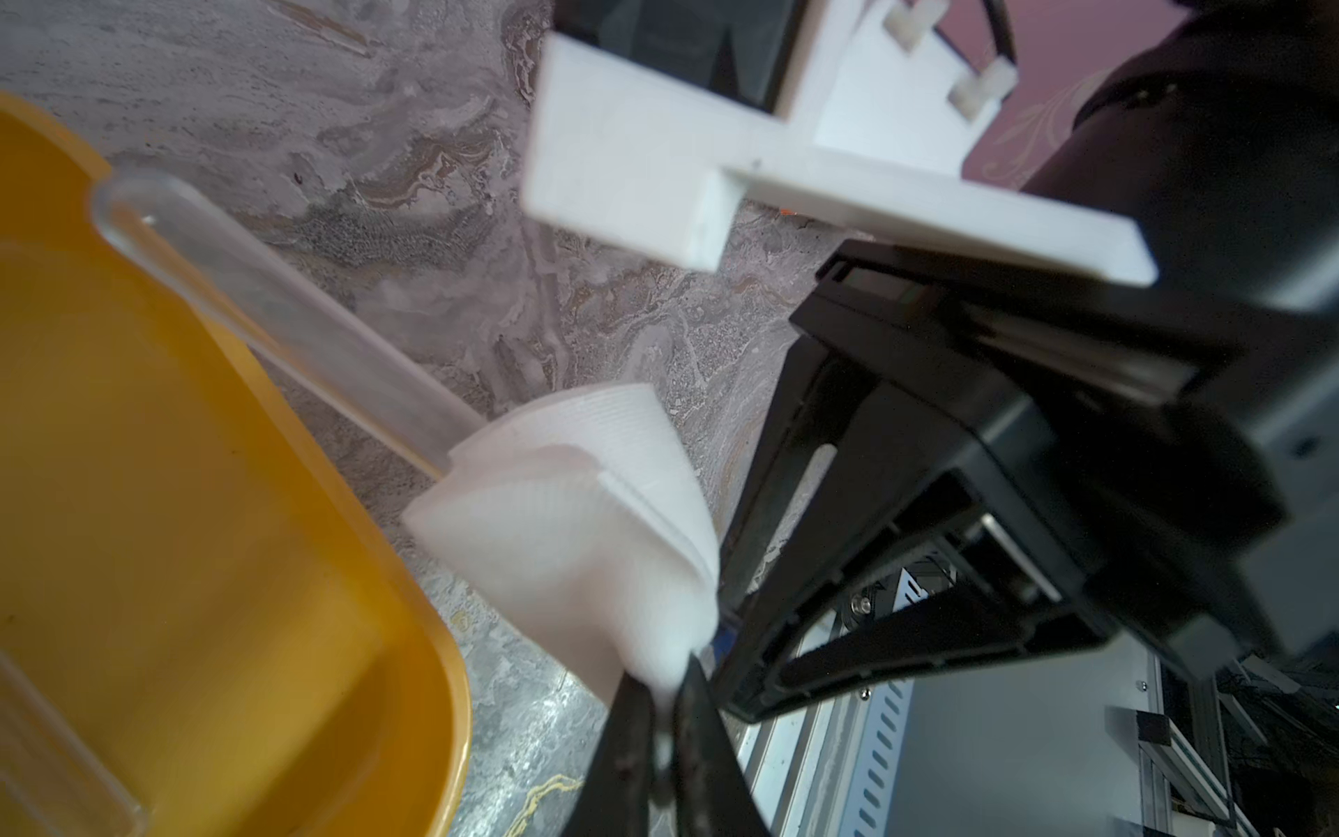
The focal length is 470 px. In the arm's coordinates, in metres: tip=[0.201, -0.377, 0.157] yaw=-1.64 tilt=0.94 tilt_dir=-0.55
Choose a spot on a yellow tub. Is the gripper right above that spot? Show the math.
Yellow tub: pixel (217, 580)
Spot straight below the gripper: (491, 626)
Offset right in the picture ~ -0.097 m
Offset up in the picture ~ 0.018 m
Picture right, in the arm's axes = (cos(yaw), sin(yaw)) = (cos(-1.64), sin(-1.64)) = (-0.069, -0.998)
Picture up, in the arm's axes = (-sin(yaw), cos(yaw)) = (0.998, -0.069)
Move = offset right * picture right + offset up * picture up = -0.097 * (-0.069, -0.998) + 0.018 * (0.998, -0.069) = (0.025, 0.096) m
New position = tip + move = (0.201, -0.377) + (0.025, 0.096) = (0.226, -0.281) m
Distance to move = sqrt(0.025**2 + 0.096**2) = 0.099 m
Lined up (within 0.02 m)? 0.099 >= 0.02, so no
